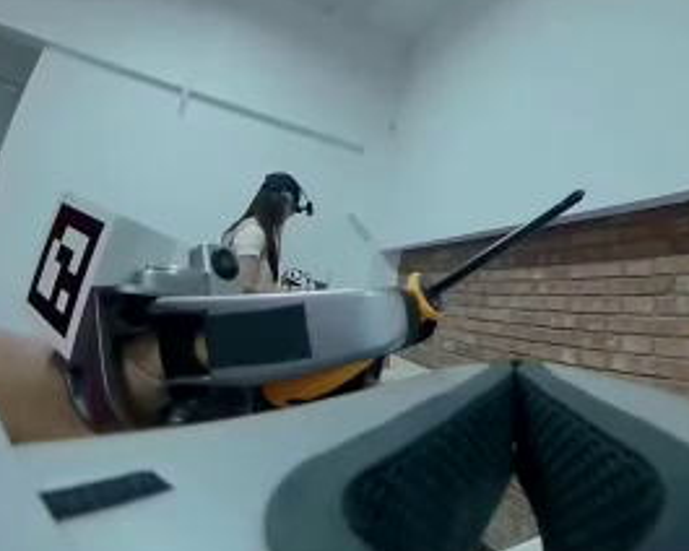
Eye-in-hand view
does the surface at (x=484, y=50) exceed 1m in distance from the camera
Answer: yes
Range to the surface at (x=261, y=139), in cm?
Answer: roughly 276.5cm
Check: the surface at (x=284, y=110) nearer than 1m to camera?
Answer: no
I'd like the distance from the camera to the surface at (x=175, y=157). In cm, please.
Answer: roughly 264.0cm
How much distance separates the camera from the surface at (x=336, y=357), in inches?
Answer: roughly 5.9in
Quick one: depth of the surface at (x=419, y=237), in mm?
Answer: roughly 2215mm
